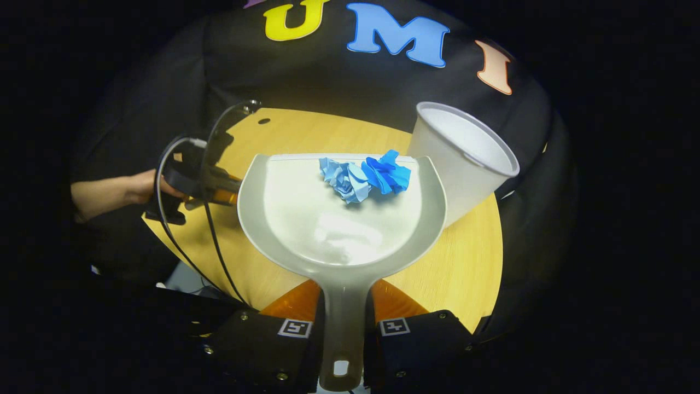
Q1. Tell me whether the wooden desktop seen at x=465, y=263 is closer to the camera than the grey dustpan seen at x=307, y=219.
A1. No.

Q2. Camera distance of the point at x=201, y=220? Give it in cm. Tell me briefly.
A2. In this image, the depth of the point at x=201, y=220 is roughly 32.1 cm.

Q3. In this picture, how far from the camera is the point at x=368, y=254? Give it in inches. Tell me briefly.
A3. The point at x=368, y=254 has a depth from the camera of 6.0 in.

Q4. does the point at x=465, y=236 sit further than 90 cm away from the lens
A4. No.

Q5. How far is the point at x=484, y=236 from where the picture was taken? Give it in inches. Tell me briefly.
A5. The point at x=484, y=236 has a depth from the camera of 14.6 in.

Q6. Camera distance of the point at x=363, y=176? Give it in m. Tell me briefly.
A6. The distance from the camera to the point at x=363, y=176 is 0.149 m.

